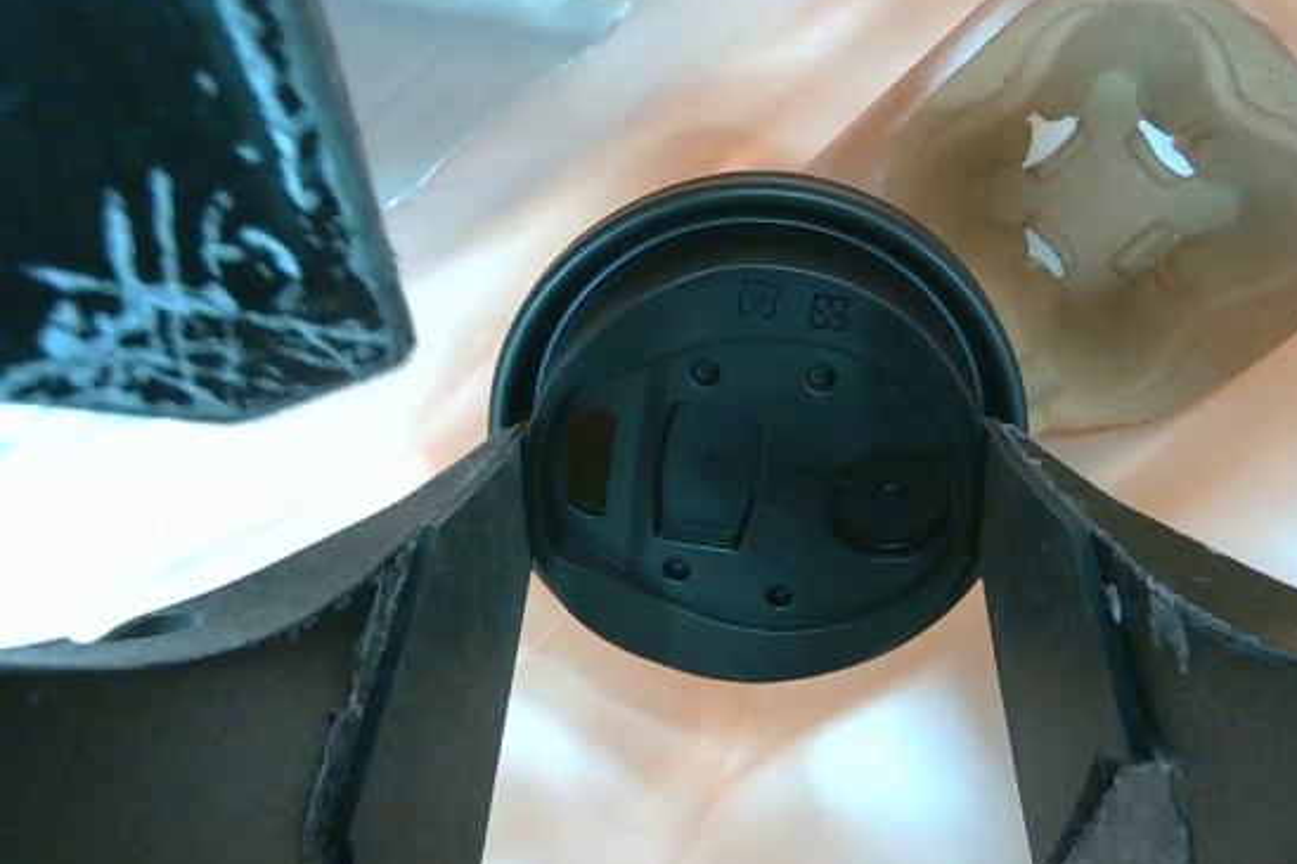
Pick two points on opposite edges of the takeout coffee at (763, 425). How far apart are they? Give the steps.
Physical span ~ 8.1 cm
Opposite edges: (687, 185), (840, 668)
Apparent span = sqrt((840 - 687)**2 + (668 - 185)**2) = 507 px
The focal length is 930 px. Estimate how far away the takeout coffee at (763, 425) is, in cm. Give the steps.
Depth = focal length * physical span / apparent span = 930 * 8.1 / 507 = 14.9 cm
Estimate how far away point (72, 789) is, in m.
0.052
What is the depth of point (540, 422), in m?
0.136
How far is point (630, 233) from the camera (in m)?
0.138
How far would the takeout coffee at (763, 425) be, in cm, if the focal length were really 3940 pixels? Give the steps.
Depth = focal length * physical span / apparent span = 3940 * 8.1 / 507 = 62.9 cm
